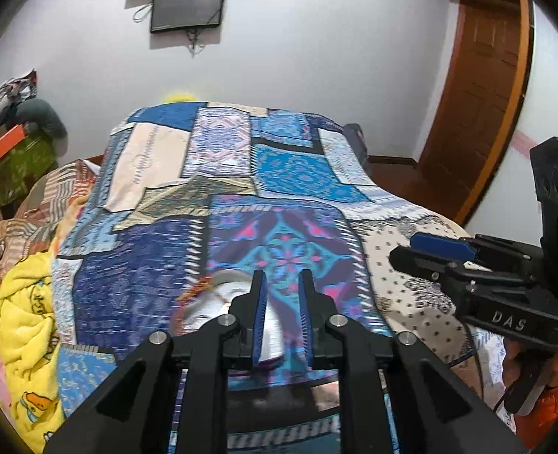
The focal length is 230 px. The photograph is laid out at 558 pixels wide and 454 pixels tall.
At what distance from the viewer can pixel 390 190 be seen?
1.597 meters

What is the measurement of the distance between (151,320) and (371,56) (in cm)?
180.5

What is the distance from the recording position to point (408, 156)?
1.947m

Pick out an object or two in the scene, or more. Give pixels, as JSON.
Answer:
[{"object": "wooden door", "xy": [478, 94]}, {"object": "yellow blanket", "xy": [23, 333]}, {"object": "patchwork bedspread", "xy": [283, 190]}]

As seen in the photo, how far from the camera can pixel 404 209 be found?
41.5cm

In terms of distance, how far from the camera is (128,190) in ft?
1.306

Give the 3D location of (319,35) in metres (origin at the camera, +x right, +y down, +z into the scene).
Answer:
(0.250, -1.194, 1.021)

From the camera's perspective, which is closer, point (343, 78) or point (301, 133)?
point (301, 133)

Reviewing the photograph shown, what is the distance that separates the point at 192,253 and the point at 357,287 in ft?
0.668

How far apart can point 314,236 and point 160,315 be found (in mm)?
208

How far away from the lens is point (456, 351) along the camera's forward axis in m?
0.179

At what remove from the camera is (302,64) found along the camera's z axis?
1.151 metres

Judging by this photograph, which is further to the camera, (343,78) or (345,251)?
(343,78)

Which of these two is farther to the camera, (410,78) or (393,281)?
(410,78)

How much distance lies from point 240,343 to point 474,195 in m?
1.343

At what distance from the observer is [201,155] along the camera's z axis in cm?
53.6

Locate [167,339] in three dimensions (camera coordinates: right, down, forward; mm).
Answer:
(-39, 40, 65)

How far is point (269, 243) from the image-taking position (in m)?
0.275
